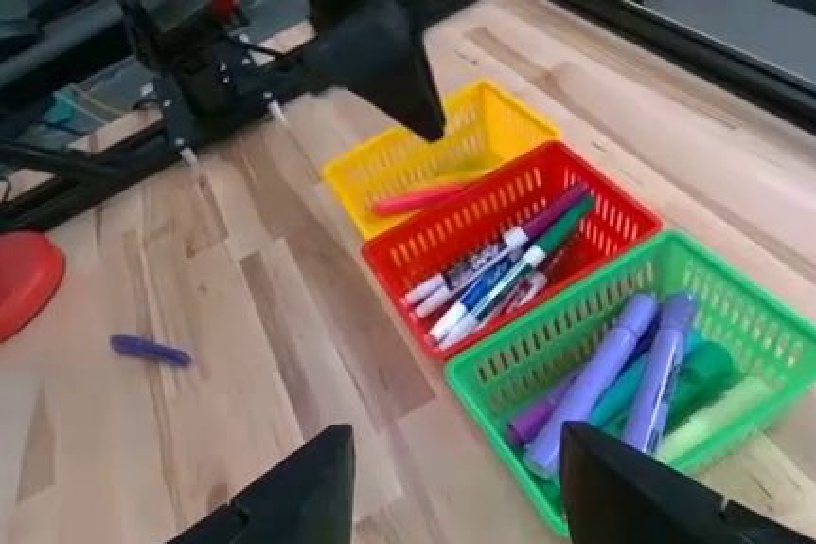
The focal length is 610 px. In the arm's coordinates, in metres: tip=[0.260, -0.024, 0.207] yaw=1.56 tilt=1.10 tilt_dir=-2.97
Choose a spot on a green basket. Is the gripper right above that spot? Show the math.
Green basket: at (500, 376)
Where the gripper would land: below the picture
Offset right in the picture: about -0.021 m
Offset up in the picture: about 0.151 m
Picture right, in the arm's axes = (cos(yaw), sin(yaw)) = (cos(1.56), sin(1.56)) = (0.011, 1.000)
Picture up, in the arm's axes = (-sin(yaw), cos(yaw)) = (-1.000, 0.011)
Move = offset right * picture right + offset up * picture up = -0.021 * (0.011, 1.000) + 0.151 * (-1.000, 0.011) = (-0.151, -0.019) m
Goal = tip + move = (0.260, -0.024) + (-0.151, -0.019) = (0.109, -0.043) m
Distance to move = sqrt((-0.151)^2 + (-0.019)^2) = 0.152 m
Lined up (within 0.02 m)? 0.152 >= 0.02, so no
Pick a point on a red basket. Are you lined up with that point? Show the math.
Red basket: at (451, 228)
Where the gripper would land: below the picture
Offset right in the picture: about -0.040 m
Offset up in the picture: about 0.272 m
Picture right, in the arm's axes = (cos(yaw), sin(yaw)) = (cos(1.56), sin(1.56)) = (0.011, 1.000)
Picture up, in the arm's axes = (-sin(yaw), cos(yaw)) = (-1.000, 0.011)
Move = offset right * picture right + offset up * picture up = -0.040 * (0.011, 1.000) + 0.272 * (-1.000, 0.011) = (-0.272, -0.037) m
Goal = tip + move = (0.260, -0.024) + (-0.272, -0.037) = (-0.012, -0.061) m
Distance to move = sqrt((-0.272)^2 + (-0.037)^2) = 0.275 m
Lined up (within 0.02 m)? 0.275 >= 0.02, so no
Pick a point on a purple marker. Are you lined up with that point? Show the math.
Purple marker: at (652, 398)
Where the gripper would land: below the picture
Offset right in the picture: about 0.053 m
Offset up in the picture: about 0.119 m
Picture right, in the arm's axes = (cos(yaw), sin(yaw)) = (cos(1.56), sin(1.56)) = (0.011, 1.000)
Picture up, in the arm's axes = (-sin(yaw), cos(yaw)) = (-1.000, 0.011)
Move = offset right * picture right + offset up * picture up = 0.053 * (0.011, 1.000) + 0.119 * (-1.000, 0.011) = (-0.118, 0.054) m
Goal = tip + move = (0.260, -0.024) + (-0.118, 0.054) = (0.142, 0.030) m
Distance to move = sqrt((-0.118)^2 + 0.054^2) = 0.130 m
Lined up (within 0.02 m)? 0.130 >= 0.02, so no
